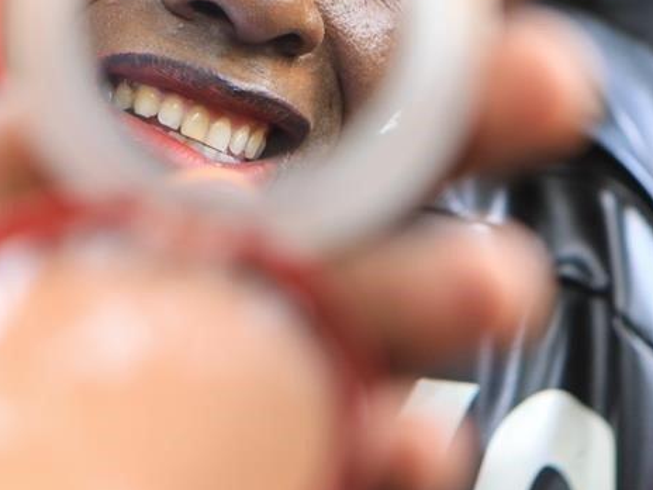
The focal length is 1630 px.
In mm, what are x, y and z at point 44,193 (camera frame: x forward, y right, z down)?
(362, -63, -11)

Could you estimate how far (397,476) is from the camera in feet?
1.17

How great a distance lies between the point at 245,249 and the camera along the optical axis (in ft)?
1.15

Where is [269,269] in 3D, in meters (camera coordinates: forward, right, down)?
(0.35, -0.01, 0.01)

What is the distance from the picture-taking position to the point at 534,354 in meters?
0.52

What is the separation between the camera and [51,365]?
0.34 metres

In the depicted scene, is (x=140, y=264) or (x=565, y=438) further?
(x=565, y=438)

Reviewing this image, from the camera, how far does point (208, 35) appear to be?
52 centimetres

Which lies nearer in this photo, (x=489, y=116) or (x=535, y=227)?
(x=489, y=116)

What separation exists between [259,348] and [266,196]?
5 centimetres

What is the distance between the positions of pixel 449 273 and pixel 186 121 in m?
0.19

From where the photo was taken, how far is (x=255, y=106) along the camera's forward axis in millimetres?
521

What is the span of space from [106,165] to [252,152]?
0.52ft

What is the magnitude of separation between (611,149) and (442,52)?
0.16 m

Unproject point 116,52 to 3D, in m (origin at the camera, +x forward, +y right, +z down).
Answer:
(0.50, -0.07, -0.06)

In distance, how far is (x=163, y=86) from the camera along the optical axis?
519 millimetres

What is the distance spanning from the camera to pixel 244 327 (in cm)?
35

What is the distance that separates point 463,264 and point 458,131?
36 millimetres

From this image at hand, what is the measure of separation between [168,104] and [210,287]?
174 millimetres

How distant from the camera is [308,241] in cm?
37

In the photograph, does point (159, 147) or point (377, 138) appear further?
point (159, 147)
